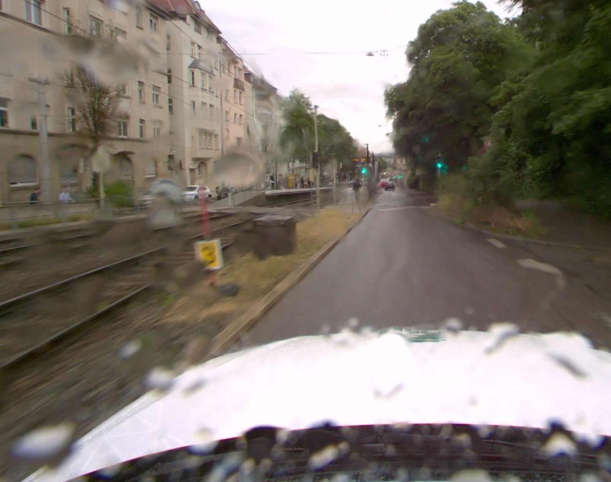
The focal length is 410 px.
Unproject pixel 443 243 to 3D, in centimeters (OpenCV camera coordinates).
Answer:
(340, 10, 970)

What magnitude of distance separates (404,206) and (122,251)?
18.2 m

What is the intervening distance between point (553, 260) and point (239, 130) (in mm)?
57171

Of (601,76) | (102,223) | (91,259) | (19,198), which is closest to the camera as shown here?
(601,76)

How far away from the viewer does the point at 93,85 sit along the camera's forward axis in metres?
27.2

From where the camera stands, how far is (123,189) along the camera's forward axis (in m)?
31.9

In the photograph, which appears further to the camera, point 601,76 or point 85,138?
point 85,138

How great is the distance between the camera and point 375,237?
1135 centimetres

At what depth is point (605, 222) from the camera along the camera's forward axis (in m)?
8.88

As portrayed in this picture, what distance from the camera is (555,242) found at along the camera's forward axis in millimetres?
7931

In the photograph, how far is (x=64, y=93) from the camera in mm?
31276

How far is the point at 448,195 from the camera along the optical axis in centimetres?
2106

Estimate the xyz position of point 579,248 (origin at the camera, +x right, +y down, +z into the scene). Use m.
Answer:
(5.41, 0.23, 7.20)

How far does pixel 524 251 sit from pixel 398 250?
8.96 ft

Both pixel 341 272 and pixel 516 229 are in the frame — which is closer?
pixel 341 272

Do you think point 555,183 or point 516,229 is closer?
point 516,229

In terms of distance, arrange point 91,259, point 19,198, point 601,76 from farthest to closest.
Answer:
point 19,198
point 91,259
point 601,76

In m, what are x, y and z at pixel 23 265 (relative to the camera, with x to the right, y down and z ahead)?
(-5.66, 0.38, 10.51)

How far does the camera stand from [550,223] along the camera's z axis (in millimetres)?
9605

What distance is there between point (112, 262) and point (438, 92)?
22.2m

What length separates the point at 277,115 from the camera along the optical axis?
258 ft

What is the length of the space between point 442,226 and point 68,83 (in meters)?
24.5

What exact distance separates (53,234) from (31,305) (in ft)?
30.2
